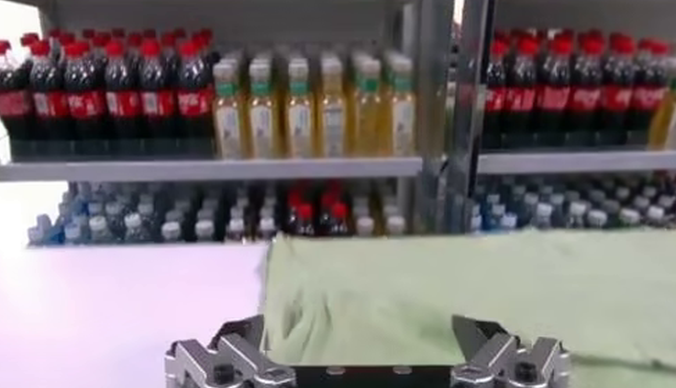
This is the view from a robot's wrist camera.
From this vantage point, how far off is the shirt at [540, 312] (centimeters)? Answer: The depth is 35.3 cm.
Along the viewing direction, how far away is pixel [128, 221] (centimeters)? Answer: That's 99.4 cm.
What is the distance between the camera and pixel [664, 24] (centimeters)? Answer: Depth: 128.9 cm.
